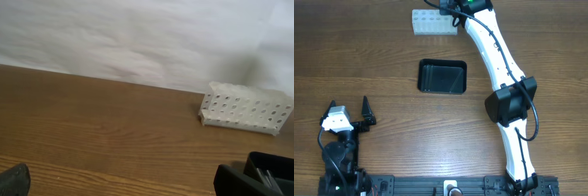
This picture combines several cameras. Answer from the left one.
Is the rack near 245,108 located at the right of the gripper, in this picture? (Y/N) Y
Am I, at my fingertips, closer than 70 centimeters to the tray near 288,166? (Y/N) Y
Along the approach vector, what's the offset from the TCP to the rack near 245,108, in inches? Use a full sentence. Measured along the approach axis, the fingertips are short of the rack near 245,108 by 13.0 inches.
